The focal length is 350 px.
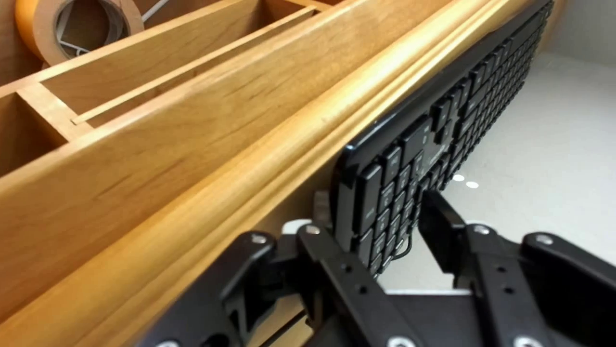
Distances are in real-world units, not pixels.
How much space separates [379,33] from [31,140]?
0.301 meters

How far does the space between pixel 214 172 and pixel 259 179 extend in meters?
0.027

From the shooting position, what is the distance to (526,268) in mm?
115

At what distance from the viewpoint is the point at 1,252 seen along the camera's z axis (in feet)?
0.404

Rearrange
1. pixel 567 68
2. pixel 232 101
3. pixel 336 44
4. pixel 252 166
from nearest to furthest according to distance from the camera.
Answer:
pixel 252 166, pixel 232 101, pixel 336 44, pixel 567 68

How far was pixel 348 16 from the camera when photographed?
0.747 ft

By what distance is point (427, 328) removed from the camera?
0.273 feet

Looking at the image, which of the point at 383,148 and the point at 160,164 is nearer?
the point at 160,164

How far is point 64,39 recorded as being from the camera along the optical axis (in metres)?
0.428

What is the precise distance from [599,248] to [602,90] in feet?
1.269

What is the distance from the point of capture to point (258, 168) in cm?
15.5

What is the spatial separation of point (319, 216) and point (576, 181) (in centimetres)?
53.1

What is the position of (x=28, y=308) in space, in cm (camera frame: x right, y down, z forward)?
(-9.9, 4.7, 12.4)

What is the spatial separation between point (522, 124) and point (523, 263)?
22.74 inches

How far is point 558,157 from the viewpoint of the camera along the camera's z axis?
0.545m

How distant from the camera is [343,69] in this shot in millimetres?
236

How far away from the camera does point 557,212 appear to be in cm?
47.5

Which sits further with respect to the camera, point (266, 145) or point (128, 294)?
point (266, 145)

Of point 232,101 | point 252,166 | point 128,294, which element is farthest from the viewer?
point 232,101

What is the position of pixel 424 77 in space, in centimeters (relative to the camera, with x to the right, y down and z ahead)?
(7.6, -6.5, 23.5)

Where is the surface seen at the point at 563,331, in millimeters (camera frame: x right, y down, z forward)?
(78, 48, 109)

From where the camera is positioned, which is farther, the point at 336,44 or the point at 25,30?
the point at 25,30

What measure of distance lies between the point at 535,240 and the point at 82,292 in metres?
0.153
